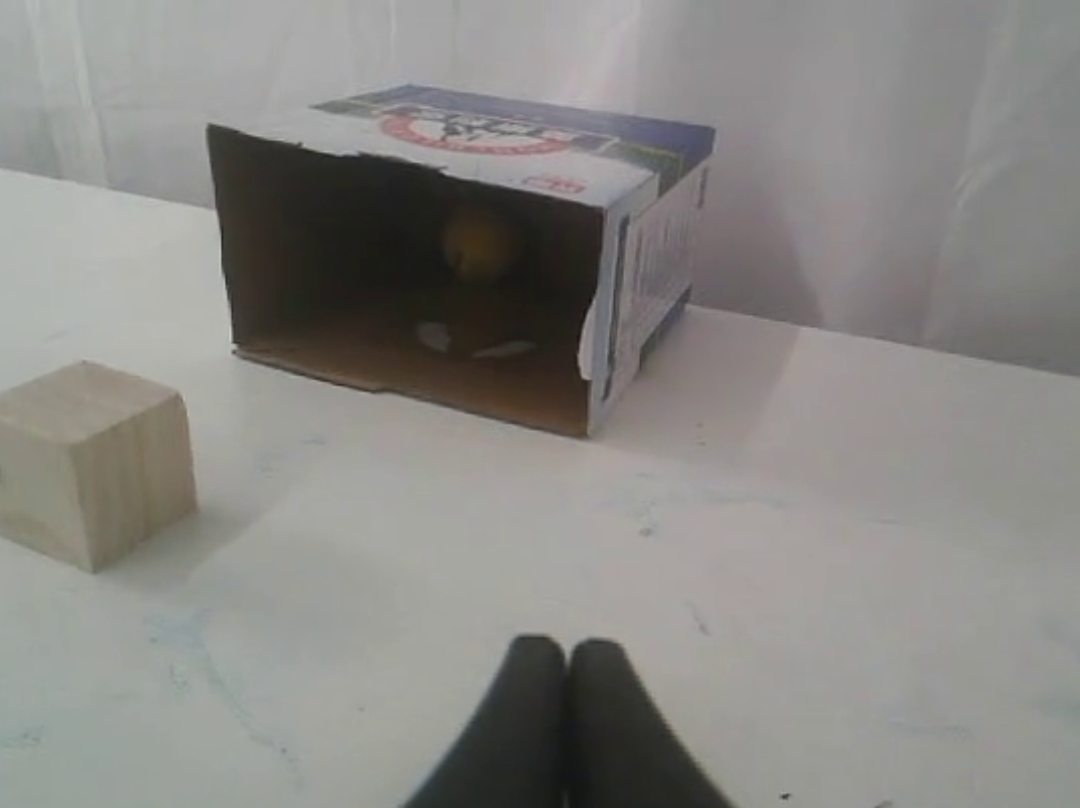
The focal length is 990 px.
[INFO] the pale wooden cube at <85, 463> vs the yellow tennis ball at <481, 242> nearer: pale wooden cube
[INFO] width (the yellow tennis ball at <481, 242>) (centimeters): 5.7
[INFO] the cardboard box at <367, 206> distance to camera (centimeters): 70.7
